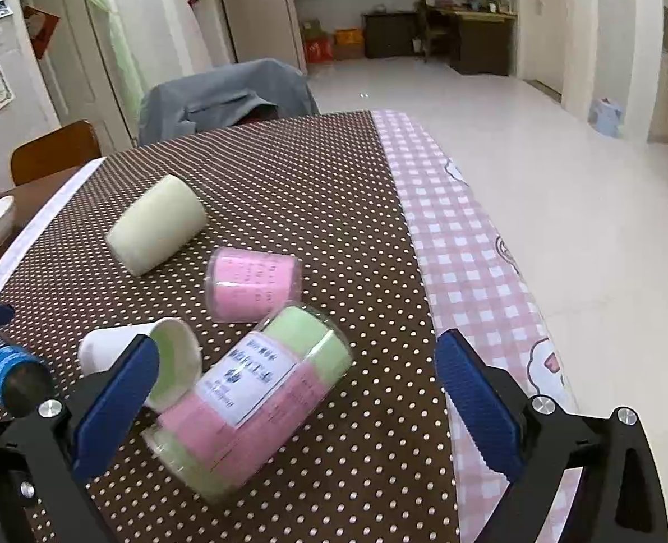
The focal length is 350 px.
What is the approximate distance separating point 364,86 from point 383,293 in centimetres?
319.3

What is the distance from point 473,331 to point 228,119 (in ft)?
2.599

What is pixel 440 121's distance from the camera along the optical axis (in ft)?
7.324

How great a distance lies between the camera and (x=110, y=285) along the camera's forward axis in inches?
13.41

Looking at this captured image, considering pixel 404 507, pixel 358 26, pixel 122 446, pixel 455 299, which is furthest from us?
pixel 358 26

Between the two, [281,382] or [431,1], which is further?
[431,1]

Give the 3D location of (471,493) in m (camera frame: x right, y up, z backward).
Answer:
(0.092, -0.145, -0.178)

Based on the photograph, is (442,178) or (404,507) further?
(442,178)

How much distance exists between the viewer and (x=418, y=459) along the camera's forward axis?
20.0 centimetres

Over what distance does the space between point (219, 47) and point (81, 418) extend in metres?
3.381

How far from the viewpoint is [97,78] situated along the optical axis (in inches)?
63.96

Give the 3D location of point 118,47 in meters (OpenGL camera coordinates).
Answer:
(-1.341, 1.407, -1.535)

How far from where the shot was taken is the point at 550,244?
1323 mm

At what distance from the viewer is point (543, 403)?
7.2 cm

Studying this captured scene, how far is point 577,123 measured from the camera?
84.64 inches

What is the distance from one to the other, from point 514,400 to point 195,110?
953mm

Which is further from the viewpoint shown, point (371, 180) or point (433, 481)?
point (371, 180)

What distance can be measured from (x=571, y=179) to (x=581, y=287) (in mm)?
864

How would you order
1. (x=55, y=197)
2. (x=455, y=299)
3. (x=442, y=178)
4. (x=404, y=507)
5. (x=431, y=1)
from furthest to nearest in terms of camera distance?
(x=431, y=1) > (x=55, y=197) > (x=442, y=178) > (x=455, y=299) > (x=404, y=507)

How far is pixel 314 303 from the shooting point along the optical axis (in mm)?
303

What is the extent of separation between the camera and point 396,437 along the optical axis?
21.4 cm

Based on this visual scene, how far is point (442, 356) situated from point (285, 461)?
153mm

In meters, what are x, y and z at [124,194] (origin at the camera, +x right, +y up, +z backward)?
(-0.348, 0.124, -0.493)
